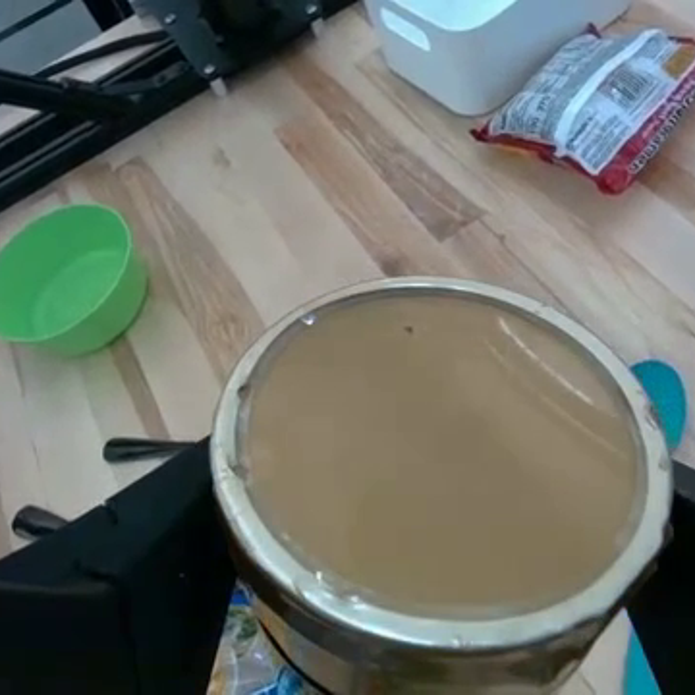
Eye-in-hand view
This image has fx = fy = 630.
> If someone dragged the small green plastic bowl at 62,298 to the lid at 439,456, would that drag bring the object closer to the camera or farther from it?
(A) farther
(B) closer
B
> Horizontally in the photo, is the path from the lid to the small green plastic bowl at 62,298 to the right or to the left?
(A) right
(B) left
B
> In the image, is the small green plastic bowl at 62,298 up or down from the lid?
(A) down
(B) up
B
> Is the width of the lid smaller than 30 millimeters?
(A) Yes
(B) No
B
